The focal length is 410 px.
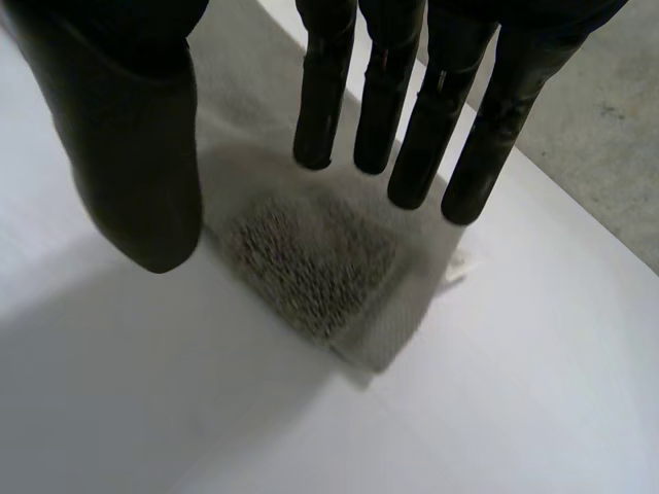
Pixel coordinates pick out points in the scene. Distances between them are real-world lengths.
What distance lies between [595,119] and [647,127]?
0.057 meters

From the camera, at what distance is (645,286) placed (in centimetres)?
50.9

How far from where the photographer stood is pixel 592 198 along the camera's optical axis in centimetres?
56.7

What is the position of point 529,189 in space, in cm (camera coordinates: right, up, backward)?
(26.0, 6.9, -51.5)

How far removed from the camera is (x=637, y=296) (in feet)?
1.573

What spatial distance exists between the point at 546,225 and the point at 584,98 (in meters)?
0.198

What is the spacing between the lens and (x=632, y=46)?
1.598 ft

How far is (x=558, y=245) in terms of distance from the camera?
0.459 meters

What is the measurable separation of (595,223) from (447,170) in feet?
0.888

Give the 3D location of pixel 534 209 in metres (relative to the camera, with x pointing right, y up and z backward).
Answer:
(0.252, 0.041, -0.486)

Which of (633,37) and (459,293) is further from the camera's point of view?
(633,37)

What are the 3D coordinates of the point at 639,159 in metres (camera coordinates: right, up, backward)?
(0.410, 0.111, -0.524)

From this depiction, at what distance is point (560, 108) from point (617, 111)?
65mm

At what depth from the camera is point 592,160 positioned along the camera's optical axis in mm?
550

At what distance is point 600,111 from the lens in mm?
526

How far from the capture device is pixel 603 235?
548mm

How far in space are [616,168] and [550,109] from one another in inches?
4.62

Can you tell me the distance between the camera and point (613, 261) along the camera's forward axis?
19.95 inches

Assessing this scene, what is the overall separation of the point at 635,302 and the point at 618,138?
0.710 feet
